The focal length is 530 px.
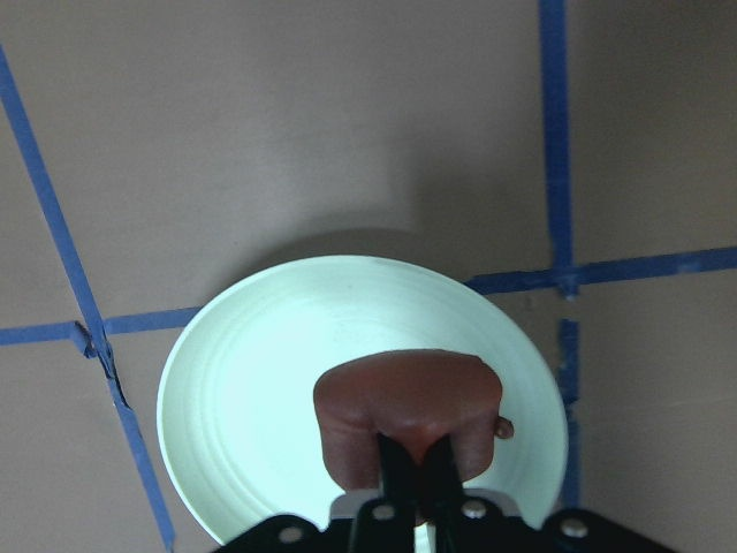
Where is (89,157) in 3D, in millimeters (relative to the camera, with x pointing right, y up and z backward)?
(-133, 57, -252)

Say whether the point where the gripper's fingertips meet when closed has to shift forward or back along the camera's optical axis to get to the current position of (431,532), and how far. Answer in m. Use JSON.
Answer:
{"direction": "back", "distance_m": 0.027}

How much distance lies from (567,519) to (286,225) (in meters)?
0.180

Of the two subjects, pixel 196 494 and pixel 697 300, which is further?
pixel 196 494

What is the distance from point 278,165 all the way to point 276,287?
2.19 inches

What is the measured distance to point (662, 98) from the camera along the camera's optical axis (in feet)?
0.699

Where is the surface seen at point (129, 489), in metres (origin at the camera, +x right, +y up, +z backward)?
(-0.146, -0.127, -0.321)

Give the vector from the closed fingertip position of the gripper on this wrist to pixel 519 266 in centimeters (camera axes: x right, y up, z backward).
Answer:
(5.5, 6.3, -8.4)

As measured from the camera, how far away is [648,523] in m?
0.284

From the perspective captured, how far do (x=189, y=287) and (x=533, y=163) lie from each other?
0.175 metres

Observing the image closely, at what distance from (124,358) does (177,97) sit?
0.143 m

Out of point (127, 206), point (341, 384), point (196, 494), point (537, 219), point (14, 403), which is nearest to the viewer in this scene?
point (341, 384)

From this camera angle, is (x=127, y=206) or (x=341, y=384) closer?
(x=341, y=384)

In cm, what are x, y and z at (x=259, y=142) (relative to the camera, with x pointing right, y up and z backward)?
(-5.0, 6.1, -24.0)

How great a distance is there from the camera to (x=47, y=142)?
0.827 ft

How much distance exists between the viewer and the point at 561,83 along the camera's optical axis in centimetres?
21.6

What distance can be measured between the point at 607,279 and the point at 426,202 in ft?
0.291

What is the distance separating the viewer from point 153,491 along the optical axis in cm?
31.9

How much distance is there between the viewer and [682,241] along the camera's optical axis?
23.1cm

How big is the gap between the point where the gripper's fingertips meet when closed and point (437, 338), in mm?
103

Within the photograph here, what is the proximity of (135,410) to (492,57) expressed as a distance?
10.18 inches

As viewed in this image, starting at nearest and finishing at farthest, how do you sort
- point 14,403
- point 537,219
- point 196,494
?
point 537,219, point 196,494, point 14,403

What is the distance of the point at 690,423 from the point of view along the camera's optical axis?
261 mm

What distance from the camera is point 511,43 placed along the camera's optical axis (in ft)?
0.698

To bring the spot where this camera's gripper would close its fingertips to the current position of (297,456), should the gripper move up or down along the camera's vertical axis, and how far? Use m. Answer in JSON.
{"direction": "down", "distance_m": 0.039}

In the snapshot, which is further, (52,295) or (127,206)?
(52,295)

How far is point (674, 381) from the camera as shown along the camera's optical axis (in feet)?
0.834
